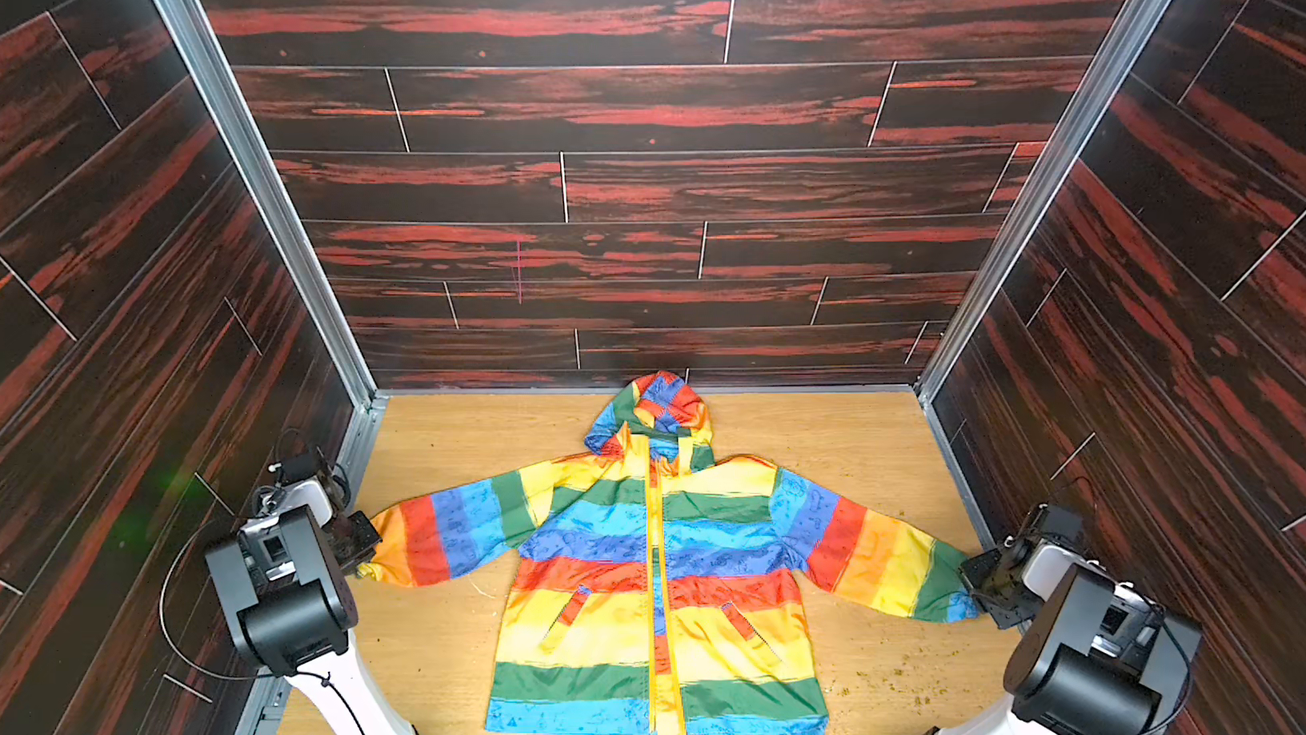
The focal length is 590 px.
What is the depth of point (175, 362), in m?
0.742
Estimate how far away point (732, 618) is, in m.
0.916
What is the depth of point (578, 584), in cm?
95.2
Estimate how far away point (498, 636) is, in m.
0.892
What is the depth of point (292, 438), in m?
1.004
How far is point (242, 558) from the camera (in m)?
0.529
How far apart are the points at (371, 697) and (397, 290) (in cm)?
72.1
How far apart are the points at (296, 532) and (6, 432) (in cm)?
27.4
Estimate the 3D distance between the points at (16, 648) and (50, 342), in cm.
29.0
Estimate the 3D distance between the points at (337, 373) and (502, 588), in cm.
58.1
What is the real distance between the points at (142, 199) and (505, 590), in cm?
69.1
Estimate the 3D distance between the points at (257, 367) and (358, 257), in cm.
25.5
